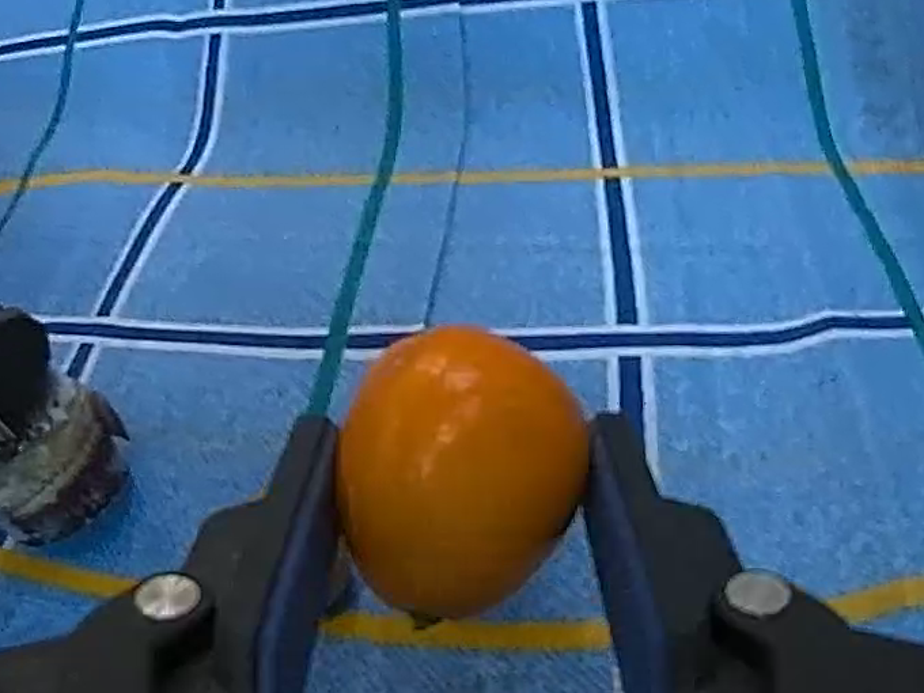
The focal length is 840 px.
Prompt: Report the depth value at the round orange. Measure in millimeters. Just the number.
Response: 100

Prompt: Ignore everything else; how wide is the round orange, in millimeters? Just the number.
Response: 33

